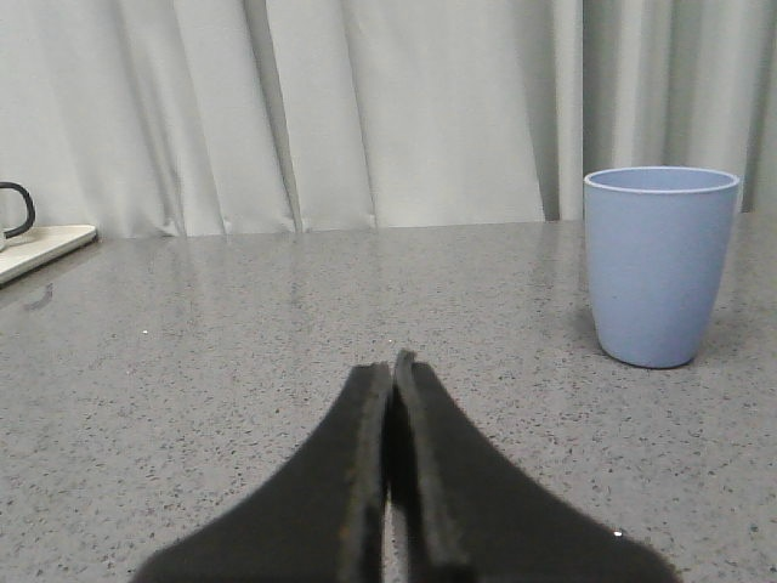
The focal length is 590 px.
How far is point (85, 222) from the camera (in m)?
0.738
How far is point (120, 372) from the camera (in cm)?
38.5
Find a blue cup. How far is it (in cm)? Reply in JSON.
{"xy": [657, 219], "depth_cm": 30.5}
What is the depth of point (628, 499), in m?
0.243
